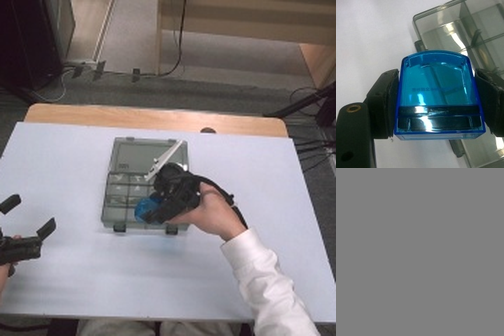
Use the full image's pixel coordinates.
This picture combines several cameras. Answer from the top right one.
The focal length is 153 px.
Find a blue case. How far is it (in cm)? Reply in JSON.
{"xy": [438, 94], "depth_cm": 8.9}
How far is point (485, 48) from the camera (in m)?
0.170
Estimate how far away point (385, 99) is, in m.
0.073
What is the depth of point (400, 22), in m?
0.233
